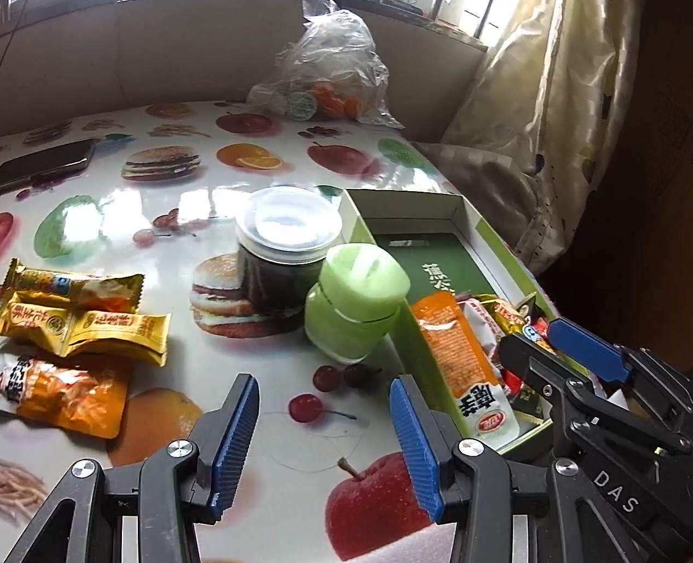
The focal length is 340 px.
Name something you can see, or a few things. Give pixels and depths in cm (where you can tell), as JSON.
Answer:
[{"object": "green open box", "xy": [494, 236], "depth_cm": 31.8}, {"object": "clear lid", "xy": [289, 252]}, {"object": "green jar", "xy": [357, 307], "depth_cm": 18.2}, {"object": "orange packet", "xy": [61, 390], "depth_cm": 13.9}, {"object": "phone", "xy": [41, 164]}, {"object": "plastic bag", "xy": [329, 76], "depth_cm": 43.4}]

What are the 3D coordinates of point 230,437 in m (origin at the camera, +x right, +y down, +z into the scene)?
(-0.031, 0.042, 0.081)

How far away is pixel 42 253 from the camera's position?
0.671 ft

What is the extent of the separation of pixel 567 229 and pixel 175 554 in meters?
0.793

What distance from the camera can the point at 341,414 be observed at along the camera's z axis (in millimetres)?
196

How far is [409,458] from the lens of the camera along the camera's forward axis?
9.0 centimetres

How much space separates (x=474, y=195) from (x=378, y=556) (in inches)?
25.83

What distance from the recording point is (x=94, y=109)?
0.407 meters

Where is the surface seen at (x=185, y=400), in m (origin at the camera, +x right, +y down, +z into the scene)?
(-0.094, 0.070, 0.174)

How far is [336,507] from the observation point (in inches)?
6.16

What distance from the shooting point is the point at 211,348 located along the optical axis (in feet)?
0.661

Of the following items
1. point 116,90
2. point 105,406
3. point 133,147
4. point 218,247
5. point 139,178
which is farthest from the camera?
point 116,90

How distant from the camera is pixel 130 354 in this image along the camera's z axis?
0.565ft

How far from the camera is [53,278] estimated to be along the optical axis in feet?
0.561

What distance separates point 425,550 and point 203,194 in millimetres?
343

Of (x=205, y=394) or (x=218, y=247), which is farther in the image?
(x=218, y=247)

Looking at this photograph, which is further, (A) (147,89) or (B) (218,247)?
(A) (147,89)

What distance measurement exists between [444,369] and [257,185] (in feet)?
0.826
